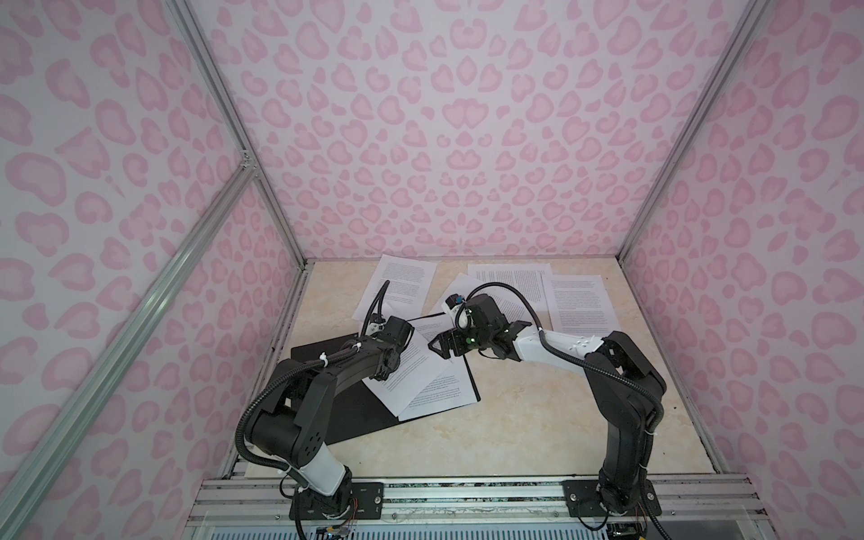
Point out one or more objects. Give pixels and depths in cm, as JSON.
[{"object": "aluminium frame diagonal bar", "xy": [180, 271], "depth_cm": 67.6}]
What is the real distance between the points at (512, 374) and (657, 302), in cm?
55.8
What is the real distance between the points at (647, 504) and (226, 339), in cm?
107.9
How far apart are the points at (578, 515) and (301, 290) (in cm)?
102.4
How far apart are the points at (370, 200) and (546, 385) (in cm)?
77.2
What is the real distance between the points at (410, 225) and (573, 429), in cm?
78.8
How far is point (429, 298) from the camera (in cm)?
112.3
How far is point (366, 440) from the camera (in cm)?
83.8
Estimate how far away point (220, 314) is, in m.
0.851
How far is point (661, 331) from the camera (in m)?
1.078
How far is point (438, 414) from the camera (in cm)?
87.3
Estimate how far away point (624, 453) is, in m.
0.585
